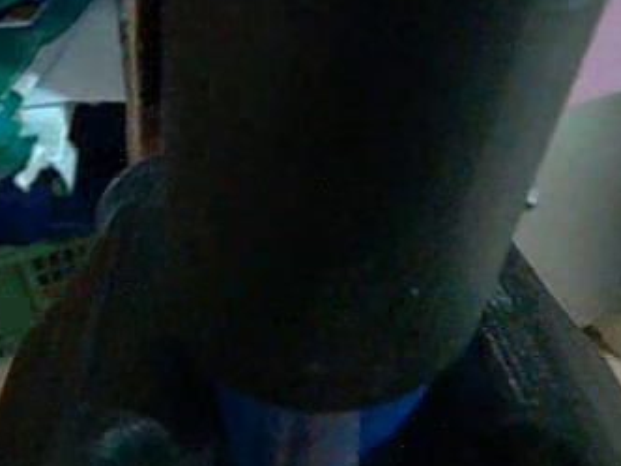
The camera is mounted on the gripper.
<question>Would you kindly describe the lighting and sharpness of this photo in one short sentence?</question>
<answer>The photo is dimly lit, grainy and rather blurry.</answer>
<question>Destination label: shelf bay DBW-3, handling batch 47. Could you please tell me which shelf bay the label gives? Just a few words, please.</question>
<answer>Bay DBW-3</answer>
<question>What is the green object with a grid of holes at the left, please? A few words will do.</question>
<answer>A plastic basket</answer>
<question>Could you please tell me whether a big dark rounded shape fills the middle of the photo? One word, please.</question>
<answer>Yes</answer>
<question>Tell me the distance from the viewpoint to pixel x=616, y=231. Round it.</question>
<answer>Somewhere near 94 cm.</answer>
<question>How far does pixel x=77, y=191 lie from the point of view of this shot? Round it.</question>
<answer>82 cm or so.</answer>
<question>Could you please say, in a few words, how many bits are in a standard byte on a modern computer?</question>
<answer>Eight bits</answer>
